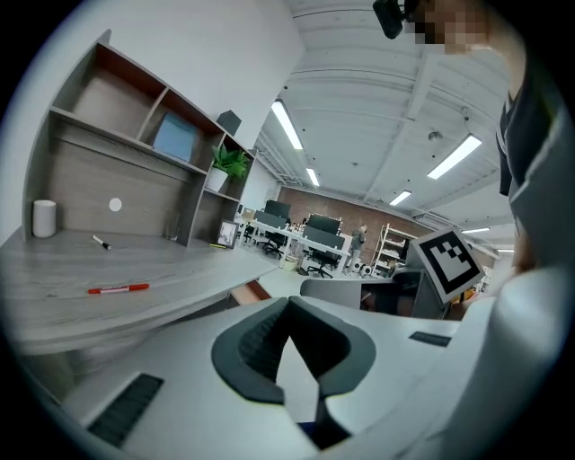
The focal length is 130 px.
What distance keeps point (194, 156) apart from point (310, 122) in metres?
2.49

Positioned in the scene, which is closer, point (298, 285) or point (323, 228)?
point (298, 285)

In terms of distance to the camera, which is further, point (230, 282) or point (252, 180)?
point (252, 180)

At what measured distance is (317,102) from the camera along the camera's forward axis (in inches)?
64.83

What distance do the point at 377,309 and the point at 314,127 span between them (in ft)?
9.81

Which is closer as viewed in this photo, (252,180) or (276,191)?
(252,180)

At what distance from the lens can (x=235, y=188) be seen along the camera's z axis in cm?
76.1

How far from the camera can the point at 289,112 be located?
2039 mm

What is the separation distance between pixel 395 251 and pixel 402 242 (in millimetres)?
411

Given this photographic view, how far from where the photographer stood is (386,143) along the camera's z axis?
1904 mm

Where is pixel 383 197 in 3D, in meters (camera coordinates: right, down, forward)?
(3.421, -1.044, 4.112)

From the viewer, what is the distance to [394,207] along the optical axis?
4255 millimetres

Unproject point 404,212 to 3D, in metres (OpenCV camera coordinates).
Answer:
(4.446, -0.538, 4.100)

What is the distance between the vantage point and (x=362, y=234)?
381.7 cm

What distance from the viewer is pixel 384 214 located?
4423 millimetres

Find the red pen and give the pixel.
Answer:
[119, 290]

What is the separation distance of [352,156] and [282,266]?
115.73 inches

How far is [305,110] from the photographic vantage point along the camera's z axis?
190.5 cm
